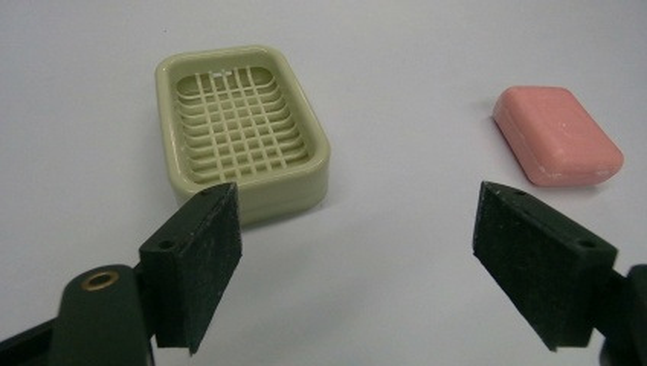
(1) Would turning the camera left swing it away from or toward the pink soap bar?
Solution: away from
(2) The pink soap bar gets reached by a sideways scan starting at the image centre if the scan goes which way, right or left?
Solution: right
